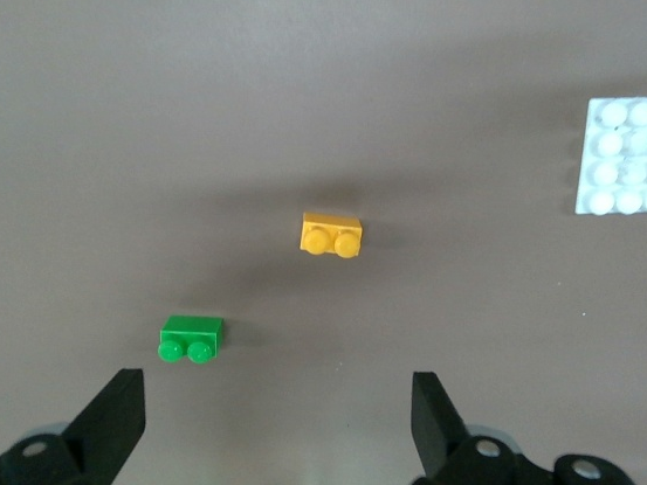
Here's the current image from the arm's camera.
### I want to know how far the green brick at pixel x=191, y=340 is from the camera. Report lengths in inches.
about 19.6 inches

### I need the width of the green brick at pixel x=191, y=340. Report lengths in inches.
about 2.7 inches

